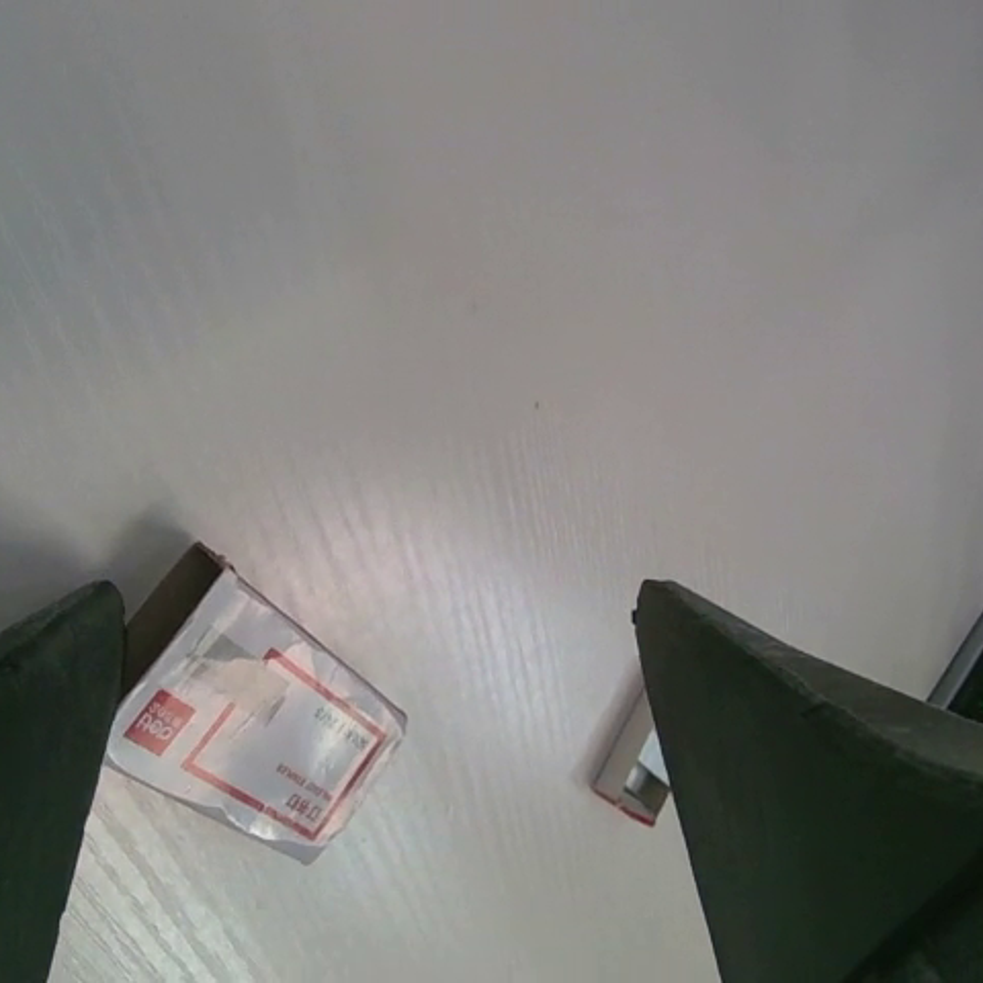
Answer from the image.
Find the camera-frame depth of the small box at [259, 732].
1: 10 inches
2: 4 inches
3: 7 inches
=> 3
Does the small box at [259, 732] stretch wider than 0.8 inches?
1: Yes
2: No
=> 1
